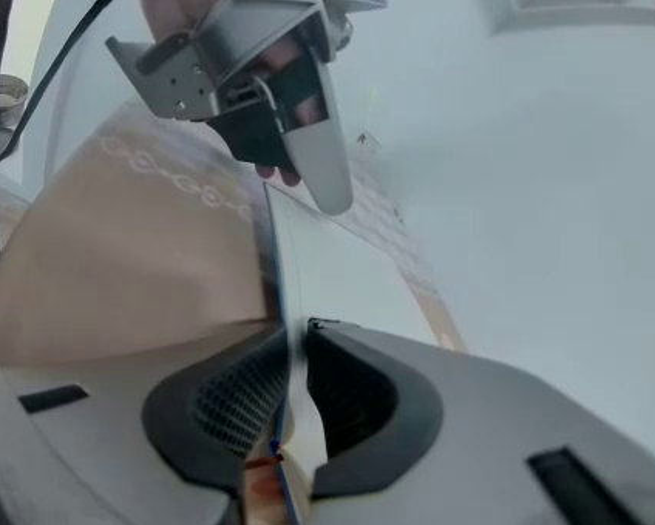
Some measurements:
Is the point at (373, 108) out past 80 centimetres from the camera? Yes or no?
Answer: No
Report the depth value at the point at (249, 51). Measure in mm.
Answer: 63
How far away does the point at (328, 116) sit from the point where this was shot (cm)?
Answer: 9.8
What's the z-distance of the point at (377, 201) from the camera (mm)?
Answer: 550
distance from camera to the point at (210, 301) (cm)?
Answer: 10.5
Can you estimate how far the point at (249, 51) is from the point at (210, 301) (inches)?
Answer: 4.5
